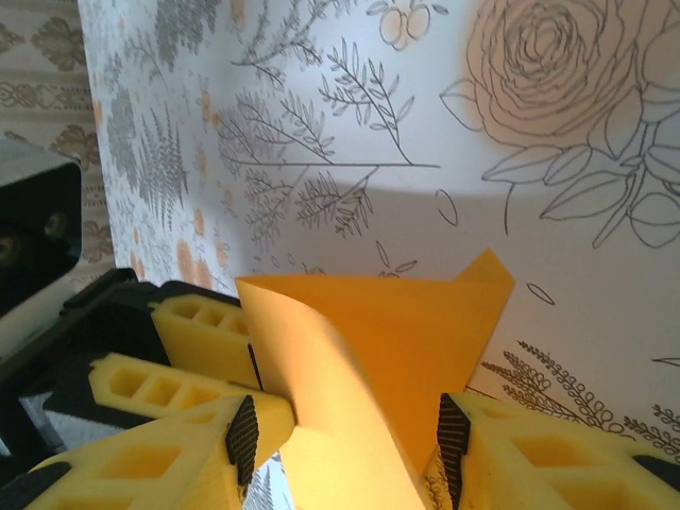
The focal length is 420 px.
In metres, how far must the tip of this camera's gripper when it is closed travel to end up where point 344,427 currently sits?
0.031

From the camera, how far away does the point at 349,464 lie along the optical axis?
4.99 inches

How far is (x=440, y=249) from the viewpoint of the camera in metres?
0.116

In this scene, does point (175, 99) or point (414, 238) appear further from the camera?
point (175, 99)

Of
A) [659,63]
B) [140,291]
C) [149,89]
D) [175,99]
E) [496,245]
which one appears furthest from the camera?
[149,89]

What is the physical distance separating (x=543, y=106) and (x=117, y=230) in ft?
1.899

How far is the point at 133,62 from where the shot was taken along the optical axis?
0.353 m

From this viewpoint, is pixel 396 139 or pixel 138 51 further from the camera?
pixel 138 51

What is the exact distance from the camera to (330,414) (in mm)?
123

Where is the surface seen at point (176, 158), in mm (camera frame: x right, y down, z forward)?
(-119, -68, 295)

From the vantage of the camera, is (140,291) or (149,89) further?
(149,89)

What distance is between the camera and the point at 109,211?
578 millimetres

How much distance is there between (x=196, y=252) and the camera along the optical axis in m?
0.293

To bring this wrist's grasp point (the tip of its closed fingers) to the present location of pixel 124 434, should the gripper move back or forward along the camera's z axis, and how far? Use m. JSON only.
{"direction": "back", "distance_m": 0.022}

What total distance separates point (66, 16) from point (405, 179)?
2.233 feet

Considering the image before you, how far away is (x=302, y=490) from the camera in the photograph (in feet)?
0.504

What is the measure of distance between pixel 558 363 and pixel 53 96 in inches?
28.17

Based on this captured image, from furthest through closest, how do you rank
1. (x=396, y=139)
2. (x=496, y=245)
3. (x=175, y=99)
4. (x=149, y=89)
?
(x=149, y=89) > (x=175, y=99) > (x=396, y=139) > (x=496, y=245)

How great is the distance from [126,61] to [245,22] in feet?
0.814

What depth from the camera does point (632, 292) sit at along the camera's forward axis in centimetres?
8.0

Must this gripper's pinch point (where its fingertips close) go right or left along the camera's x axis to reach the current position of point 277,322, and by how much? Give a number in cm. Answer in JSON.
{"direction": "left", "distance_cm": 2.1}

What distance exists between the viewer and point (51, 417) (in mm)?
113

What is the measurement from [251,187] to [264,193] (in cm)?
1.4

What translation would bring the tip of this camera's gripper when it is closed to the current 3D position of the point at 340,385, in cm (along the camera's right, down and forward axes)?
(-0.2, 0.1, 2.2)

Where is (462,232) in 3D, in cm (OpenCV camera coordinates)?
(3.1, -0.6, 10.9)

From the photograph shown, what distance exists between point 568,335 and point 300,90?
124 mm

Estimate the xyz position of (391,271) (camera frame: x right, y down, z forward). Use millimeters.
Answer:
(16, 5, 134)
